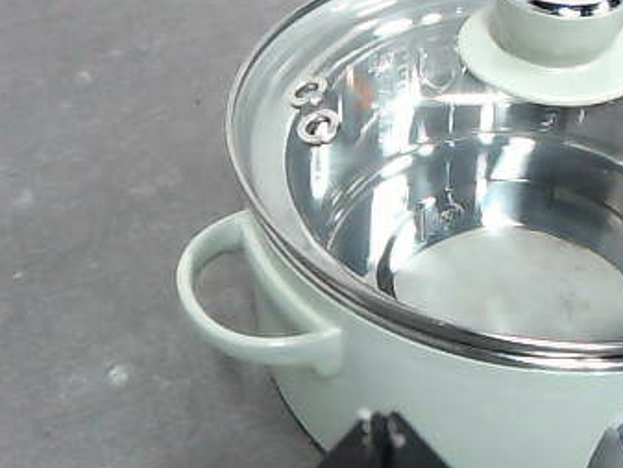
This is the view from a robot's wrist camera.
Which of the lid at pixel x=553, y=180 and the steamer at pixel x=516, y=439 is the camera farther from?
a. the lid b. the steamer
a

